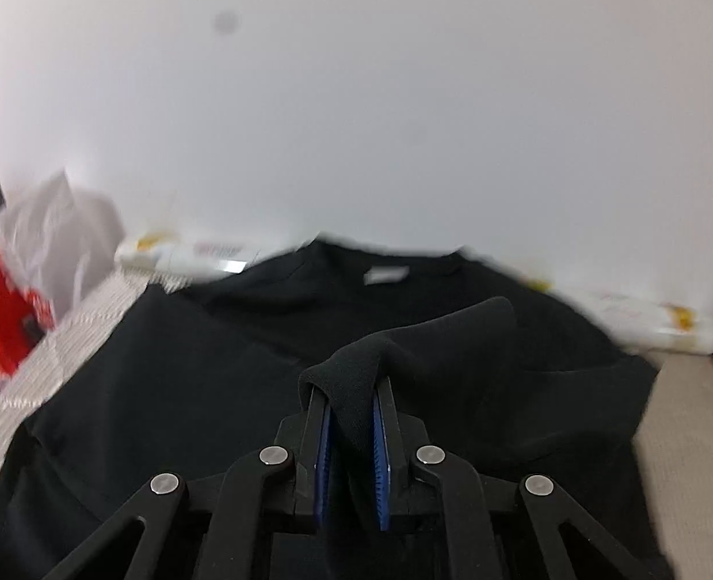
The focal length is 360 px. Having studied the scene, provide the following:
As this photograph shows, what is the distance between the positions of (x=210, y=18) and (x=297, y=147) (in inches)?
6.82

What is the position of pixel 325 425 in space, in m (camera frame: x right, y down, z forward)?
(-0.008, 0.036, 0.090)

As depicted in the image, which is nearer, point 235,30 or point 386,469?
point 386,469

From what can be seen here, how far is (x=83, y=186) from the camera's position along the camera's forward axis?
0.398 meters

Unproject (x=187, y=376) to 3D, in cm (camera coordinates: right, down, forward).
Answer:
(-13.8, 7.1, 26.0)

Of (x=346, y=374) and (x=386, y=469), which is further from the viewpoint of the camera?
(x=346, y=374)

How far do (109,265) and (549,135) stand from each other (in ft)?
1.857

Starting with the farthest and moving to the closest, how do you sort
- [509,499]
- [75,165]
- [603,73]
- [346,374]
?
1. [75,165]
2. [603,73]
3. [346,374]
4. [509,499]

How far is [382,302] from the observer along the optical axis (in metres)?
0.323

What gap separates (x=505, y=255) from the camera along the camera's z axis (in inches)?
13.13

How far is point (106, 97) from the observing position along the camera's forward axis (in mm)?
318

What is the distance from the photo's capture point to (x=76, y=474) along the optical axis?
0.173 m

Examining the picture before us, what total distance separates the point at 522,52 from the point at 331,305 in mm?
289

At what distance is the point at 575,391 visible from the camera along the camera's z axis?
244 millimetres

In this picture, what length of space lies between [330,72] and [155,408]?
32.0cm

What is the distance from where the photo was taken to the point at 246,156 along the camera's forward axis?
0.336 m

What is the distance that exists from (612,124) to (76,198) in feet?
2.275

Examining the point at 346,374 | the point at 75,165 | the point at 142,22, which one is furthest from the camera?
the point at 75,165

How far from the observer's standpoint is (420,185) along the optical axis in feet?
1.040

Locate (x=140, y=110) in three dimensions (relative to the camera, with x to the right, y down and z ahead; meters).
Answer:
(-0.254, -0.214, 0.323)

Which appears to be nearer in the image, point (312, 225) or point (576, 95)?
point (576, 95)

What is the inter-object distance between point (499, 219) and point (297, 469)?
1.000 ft

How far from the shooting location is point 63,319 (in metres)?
0.333
